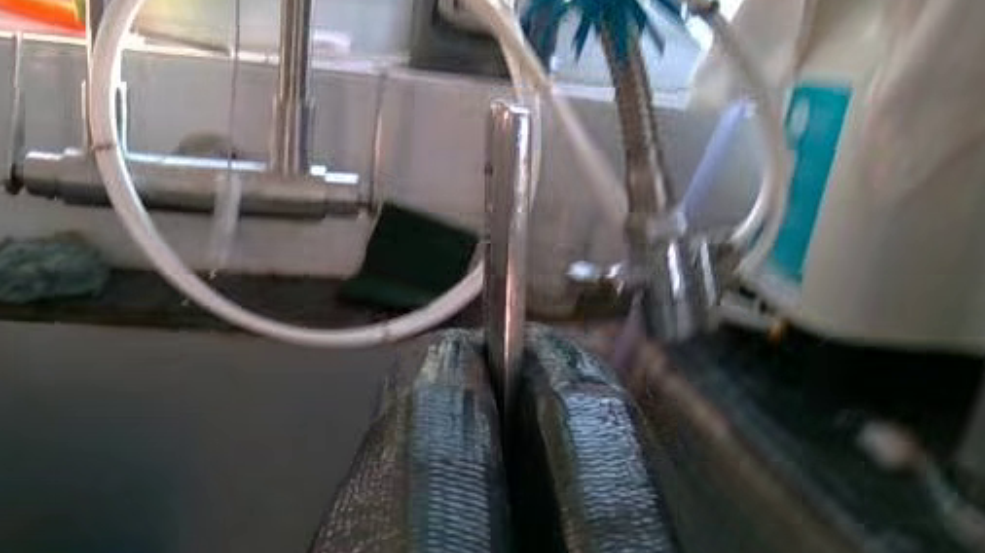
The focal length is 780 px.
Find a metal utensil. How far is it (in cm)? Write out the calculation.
Pixel: (507, 228)
Endpoints: (502, 421), (510, 104)
Size in the image = sqrt((510 - 502)^2 + (421 - 104)^2) = 317 px
Real size ≈ 3.5 cm
Depth = focal length * real size / size in the image = 780 * 3.5 / 317 = 8.6 cm
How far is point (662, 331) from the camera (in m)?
0.312
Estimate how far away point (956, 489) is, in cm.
29.8
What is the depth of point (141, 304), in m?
0.413
